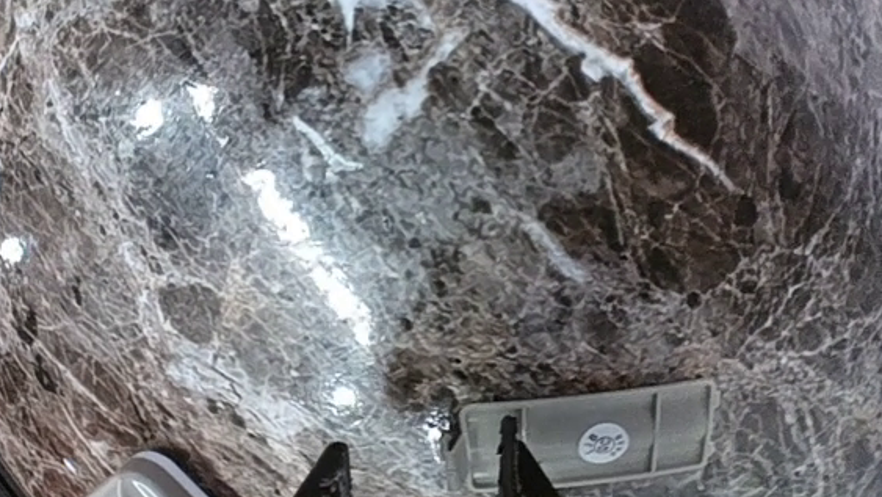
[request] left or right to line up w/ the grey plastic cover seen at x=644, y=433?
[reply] Right.
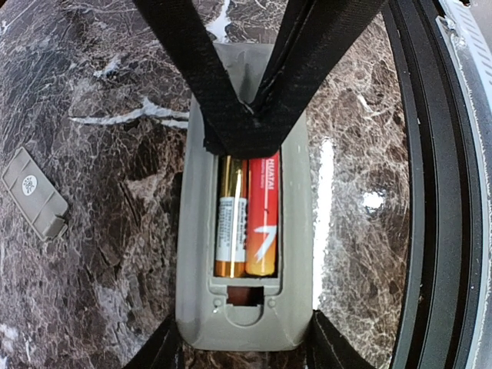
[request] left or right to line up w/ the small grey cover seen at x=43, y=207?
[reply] Left.
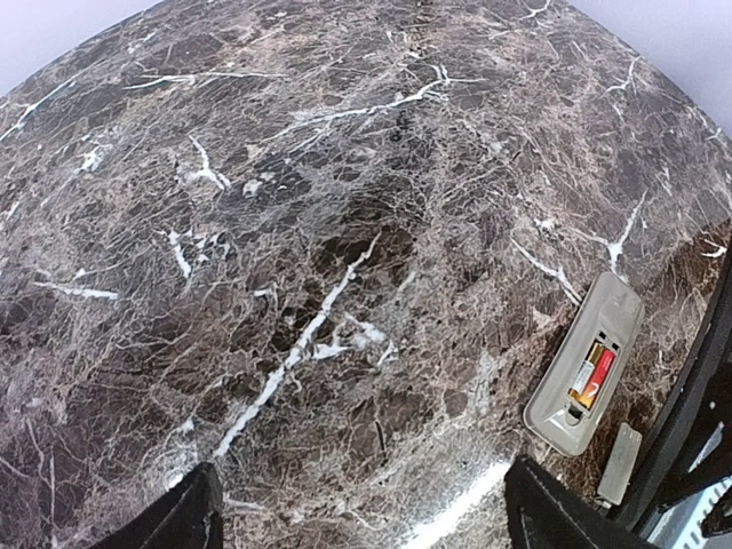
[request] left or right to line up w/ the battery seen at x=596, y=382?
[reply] Right.
